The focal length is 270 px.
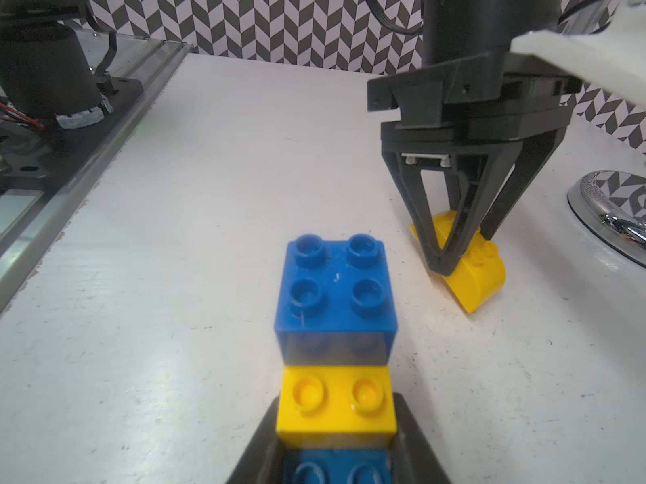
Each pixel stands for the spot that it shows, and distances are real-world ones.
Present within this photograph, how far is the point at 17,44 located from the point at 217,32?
0.33 meters

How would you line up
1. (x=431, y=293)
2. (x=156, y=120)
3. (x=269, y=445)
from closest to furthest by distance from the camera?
(x=269, y=445) → (x=431, y=293) → (x=156, y=120)

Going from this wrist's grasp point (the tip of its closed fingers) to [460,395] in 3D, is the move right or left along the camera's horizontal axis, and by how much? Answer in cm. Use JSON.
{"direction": "right", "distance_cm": 6.7}

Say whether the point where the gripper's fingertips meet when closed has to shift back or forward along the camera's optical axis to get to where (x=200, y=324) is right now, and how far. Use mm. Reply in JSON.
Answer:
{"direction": "forward", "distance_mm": 43}

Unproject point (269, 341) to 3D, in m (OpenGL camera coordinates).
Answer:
(-0.028, -0.048, -0.137)

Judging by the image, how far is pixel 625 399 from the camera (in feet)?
0.50

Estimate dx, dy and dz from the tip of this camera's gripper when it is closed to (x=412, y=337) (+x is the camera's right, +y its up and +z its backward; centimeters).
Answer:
(5.0, 0.3, -6.0)

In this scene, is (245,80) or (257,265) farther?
(245,80)

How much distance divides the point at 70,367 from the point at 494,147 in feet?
0.68

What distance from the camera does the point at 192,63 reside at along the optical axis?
397 mm

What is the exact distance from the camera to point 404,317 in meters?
0.16

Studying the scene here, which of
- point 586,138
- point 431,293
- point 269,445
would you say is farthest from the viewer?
point 586,138

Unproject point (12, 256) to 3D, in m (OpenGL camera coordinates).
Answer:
(-0.172, -0.007, -0.141)

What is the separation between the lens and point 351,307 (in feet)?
0.24

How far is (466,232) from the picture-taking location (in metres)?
0.14

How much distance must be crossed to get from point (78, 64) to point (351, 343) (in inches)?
11.38

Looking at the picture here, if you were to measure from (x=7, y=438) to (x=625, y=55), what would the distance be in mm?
243

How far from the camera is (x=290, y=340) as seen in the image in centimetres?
7.2

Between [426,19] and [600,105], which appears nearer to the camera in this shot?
[426,19]

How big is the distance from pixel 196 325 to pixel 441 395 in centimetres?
12.7

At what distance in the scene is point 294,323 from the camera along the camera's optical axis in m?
0.07

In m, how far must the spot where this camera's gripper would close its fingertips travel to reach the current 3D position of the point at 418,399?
0.06

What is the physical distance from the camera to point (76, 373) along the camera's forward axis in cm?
11.1

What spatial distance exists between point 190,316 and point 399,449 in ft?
0.37

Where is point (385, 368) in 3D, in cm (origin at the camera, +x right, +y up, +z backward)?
(1.8, -3.4, -7.9)

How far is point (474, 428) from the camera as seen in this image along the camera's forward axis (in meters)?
0.13
